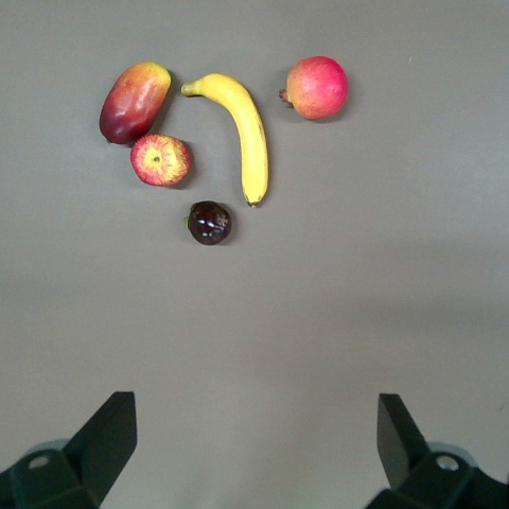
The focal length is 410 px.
**How far is the apple from the end effector fingertips?**
43.9 cm

**how much to nudge the hand left or right for the pinkish-red round fruit**
right: 5.1 cm

**Looking at the image, is the banana situated on the gripper's left or right?**
left

**How far does the dark plum sit to either side of the jaws?**
left: 8.6 cm

**With 17 cm more along my pointing direction, would I still be short of the banana? Write 1 for yes and 0 for no.**
1

